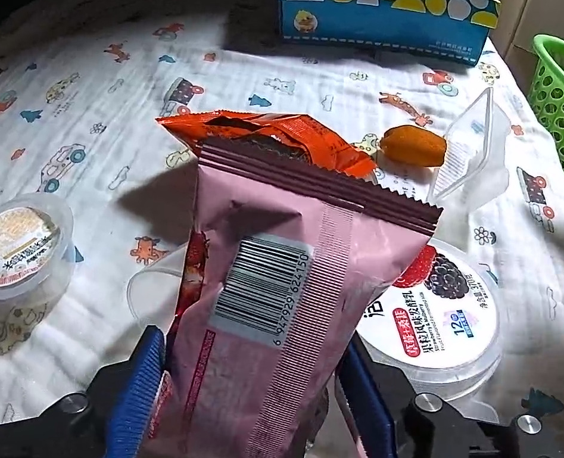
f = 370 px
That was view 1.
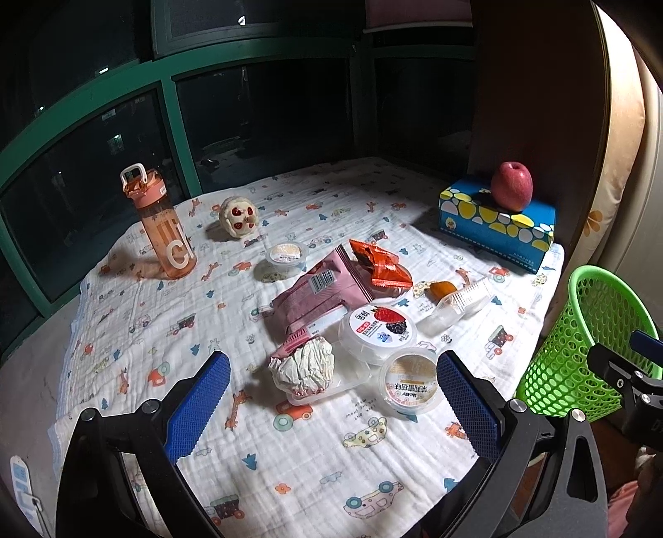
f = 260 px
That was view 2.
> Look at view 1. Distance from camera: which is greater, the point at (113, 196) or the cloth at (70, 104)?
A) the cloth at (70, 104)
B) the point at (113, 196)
A)
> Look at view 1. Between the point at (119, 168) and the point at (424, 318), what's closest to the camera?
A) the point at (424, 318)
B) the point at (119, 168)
A)
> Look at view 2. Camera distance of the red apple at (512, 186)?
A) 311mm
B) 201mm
A)
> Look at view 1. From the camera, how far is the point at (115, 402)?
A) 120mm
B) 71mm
B)
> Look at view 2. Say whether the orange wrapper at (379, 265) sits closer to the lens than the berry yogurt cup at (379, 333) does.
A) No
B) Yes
A)
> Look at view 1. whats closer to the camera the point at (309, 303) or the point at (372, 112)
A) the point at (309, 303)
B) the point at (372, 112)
A)
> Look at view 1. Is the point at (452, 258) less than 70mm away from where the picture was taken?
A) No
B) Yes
A)
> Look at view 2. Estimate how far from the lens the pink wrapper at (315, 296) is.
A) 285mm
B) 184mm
A)
